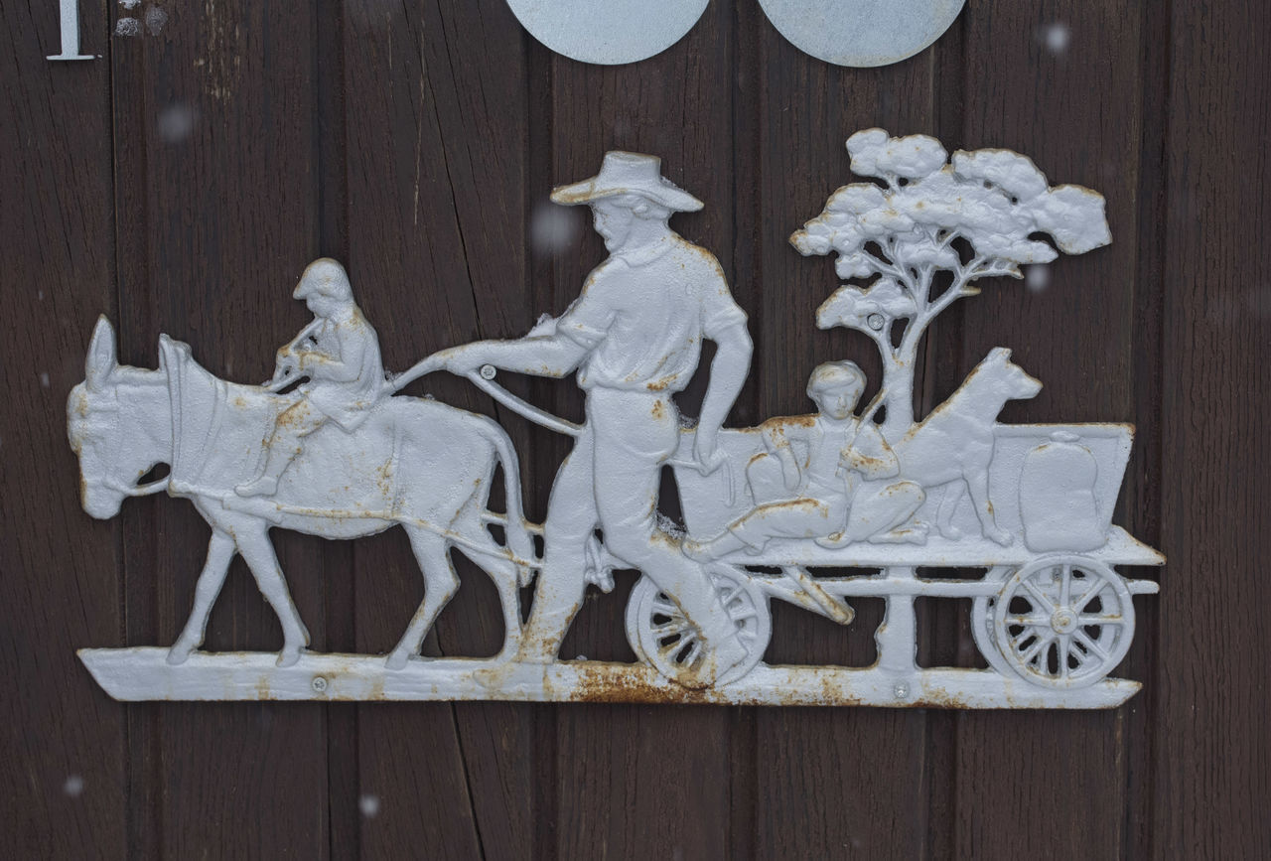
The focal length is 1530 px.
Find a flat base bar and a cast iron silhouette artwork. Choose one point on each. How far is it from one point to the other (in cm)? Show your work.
Flat base bar: pixel (567, 684), depth ≈ 52.5 cm
Cast iron silhouette artwork: pixel (632, 426), depth ≈ 50.7 cm
Gap in the image plane ≈ 9.1 cm
Depth gap = 52.5 - 50.7 = 1.8 cm
Straight-line distance = sqrt(gap in the image plane^2 + depth gap^2) = sqrt(9.1^2 + 1.8^2) = 9.3 cm
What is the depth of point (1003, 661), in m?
0.519
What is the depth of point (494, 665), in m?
0.526
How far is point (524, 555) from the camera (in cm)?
52.0
